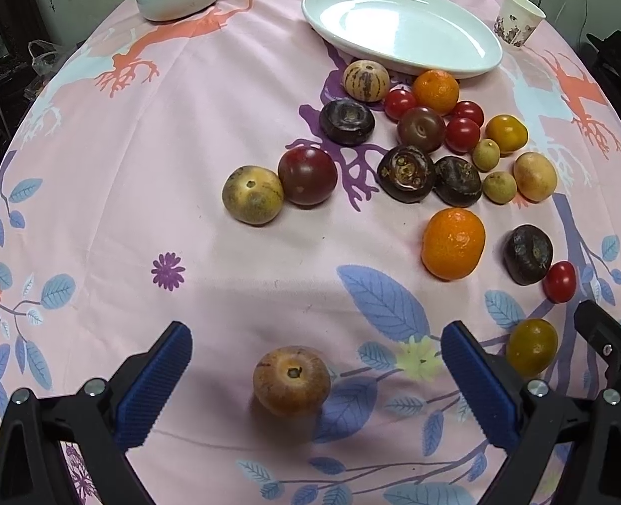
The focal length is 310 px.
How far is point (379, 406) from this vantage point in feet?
0.541

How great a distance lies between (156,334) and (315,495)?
0.145m

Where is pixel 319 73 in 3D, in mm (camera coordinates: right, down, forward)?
(9, -175, 264)

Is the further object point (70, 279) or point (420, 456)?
point (70, 279)

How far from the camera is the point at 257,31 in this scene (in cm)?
29.2

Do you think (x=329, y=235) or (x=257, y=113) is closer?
(x=329, y=235)

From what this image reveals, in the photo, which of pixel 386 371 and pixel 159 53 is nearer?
pixel 386 371

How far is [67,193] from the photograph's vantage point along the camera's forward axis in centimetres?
21.2

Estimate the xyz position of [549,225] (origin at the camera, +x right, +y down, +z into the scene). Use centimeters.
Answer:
(21.7, -2.1, 21.5)

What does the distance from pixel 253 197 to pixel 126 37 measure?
375mm

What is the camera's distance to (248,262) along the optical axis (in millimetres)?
200

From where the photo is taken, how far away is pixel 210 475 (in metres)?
0.149

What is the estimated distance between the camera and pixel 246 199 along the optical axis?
7.43 inches

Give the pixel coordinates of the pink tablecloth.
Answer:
[226,119]

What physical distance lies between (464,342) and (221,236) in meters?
0.165

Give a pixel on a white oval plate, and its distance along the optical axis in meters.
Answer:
[400, 26], 0.305 meters

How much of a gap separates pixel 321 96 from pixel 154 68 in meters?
0.202

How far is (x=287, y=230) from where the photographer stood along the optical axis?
0.685ft

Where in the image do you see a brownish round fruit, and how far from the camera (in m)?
(292, 388), 0.147 m

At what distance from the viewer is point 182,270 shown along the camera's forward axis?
0.195 metres
